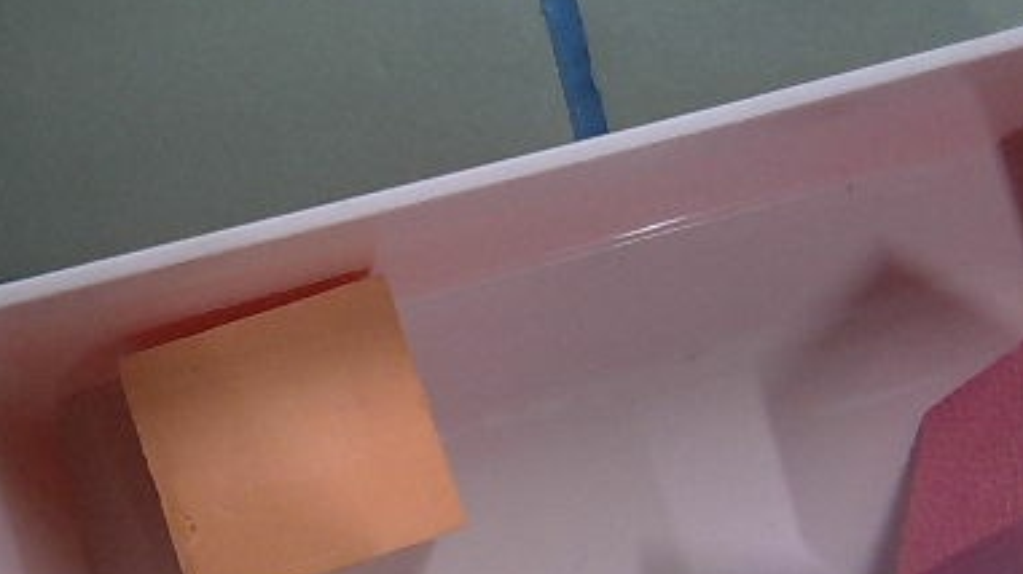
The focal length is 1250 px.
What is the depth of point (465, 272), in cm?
32.5
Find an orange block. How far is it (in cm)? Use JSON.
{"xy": [288, 435], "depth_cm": 27.5}
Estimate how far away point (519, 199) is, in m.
0.264
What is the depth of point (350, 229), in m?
0.245
